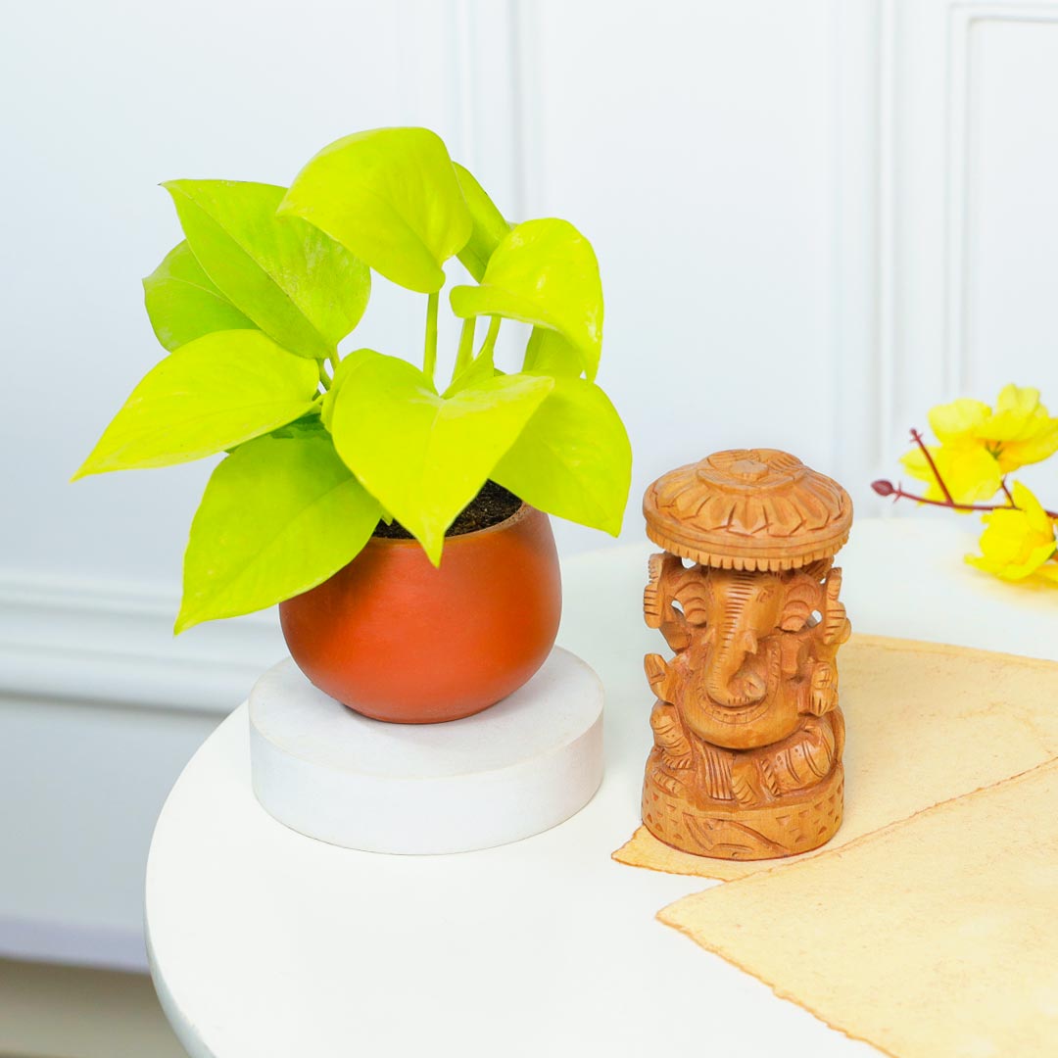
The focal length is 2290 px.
(1) From the camera, how far is the heart-shaped green leaf at (206,402)?
A: 95.1 centimeters
B: 35.2 centimeters
C: 57.9 centimeters
Solution: C
(2) Need depth of the white pedestal stand at (427,765) from the camera.
A: 107.9 centimeters
B: 61.7 centimeters
Solution: B
(3) What's the distance from my viewpoint to the carved wooden statue at (747,655)?
A: 60.1 centimeters
B: 188.9 centimeters
C: 106.5 centimeters
Solution: A
(4) In this picture, how far from the camera is the potted money plant at (380,428)?
A: 93.6 centimeters
B: 55.6 centimeters
Solution: B
(5) Estimate the camera's range to the round clay pot at (432,622).
A: 117.4 centimeters
B: 61.0 centimeters
C: 226.0 centimeters
Solution: B
